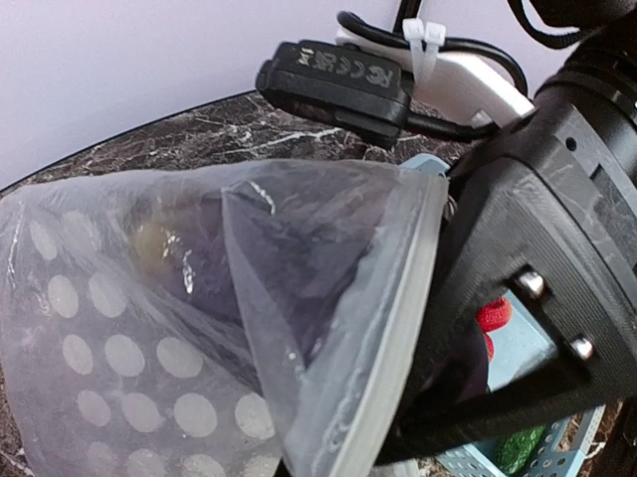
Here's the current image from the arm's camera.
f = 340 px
Which one is more distant from the lens: point (292, 85) or point (283, 154)? Answer in a sentence.
Comparing how far point (292, 85) and point (283, 154) are from the camera, the farther is point (283, 154).
How far is point (585, 307) from me, looking through this camera (centimeters)? No need to be exact. Answer in a sentence.
The range from the camera to point (585, 307) is 5 centimeters.
Which is the more faraway one, point (129, 55) or point (230, 37)? Answer in a sentence.
Of point (129, 55) and point (230, 37), the one farther from the camera is point (230, 37).
Tell me whether point (376, 45) is closer to the camera than point (110, 105). Write 1 for yes and 0 for no.
1
From point (283, 154), how far is point (292, 85) (centimeters)? No need to be exact. Answer in a sentence.
Point (283, 154) and point (292, 85) sit about 34 centimeters from each other.
dist point (230, 37) to point (376, 45) (centimeters)? No need to be exact. Answer in a sentence.
Point (376, 45) lies at a distance from point (230, 37) of about 45 centimeters.
